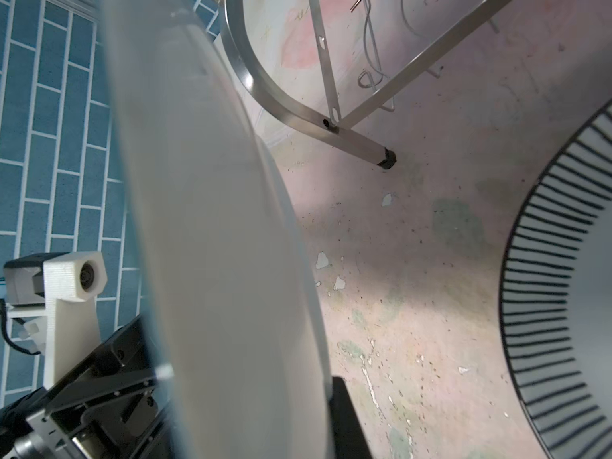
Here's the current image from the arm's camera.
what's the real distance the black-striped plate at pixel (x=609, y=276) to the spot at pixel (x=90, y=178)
Best guess: 794 millimetres.
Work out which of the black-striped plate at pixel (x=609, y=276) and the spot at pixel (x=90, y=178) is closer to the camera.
Looks like the black-striped plate at pixel (x=609, y=276).
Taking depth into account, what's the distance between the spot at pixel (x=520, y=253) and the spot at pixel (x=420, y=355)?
Around 117 millimetres.
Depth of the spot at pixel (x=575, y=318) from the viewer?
It's 128 millimetres away.
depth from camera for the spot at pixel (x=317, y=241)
About 313 millimetres.
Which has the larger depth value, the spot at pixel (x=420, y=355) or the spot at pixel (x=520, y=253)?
the spot at pixel (x=420, y=355)
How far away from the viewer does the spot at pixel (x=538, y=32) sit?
About 171 millimetres from the camera.
